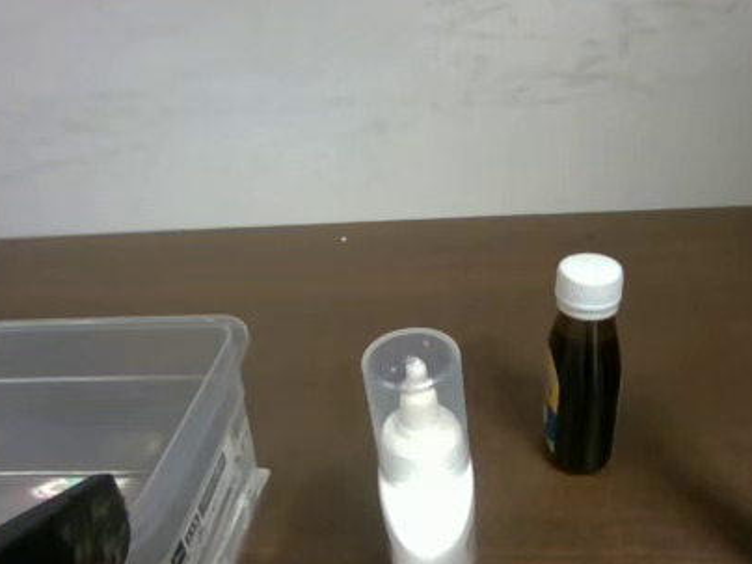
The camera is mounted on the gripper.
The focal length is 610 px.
> Which horizontal direction in the image must a gripper holding the white spray bottle at x=423, y=484 go to deliver it to the white cap at x=589, y=287, right or left?
A. left
B. right
B. right
> If this picture were rotated 90 degrees clockwise, which of the white cap at x=589, y=287 or the white spray bottle at x=423, y=484 would be further left?
A. the white cap
B. the white spray bottle
B. the white spray bottle
> Tap the white spray bottle at x=423, y=484 on its side nearest the white cap at x=589, y=287. Does it scoot left or right as the camera sees it?
A. right
B. left
B. left
> If the white cap at x=589, y=287 and the white spray bottle at x=423, y=484 were towed in a line straight toward the camera, would the white cap at x=589, y=287 be in front?
A. no
B. yes
A. no
> Would the camera flash's light be stronger by the time it reached the white spray bottle at x=423, y=484 than at the white cap at x=589, y=287?
A. yes
B. no
A. yes
